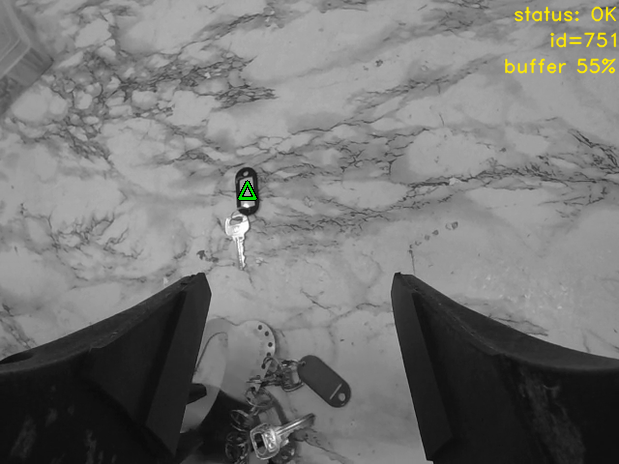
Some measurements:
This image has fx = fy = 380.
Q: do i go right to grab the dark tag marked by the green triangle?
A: No.
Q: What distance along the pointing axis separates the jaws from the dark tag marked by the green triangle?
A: 7.2 inches.
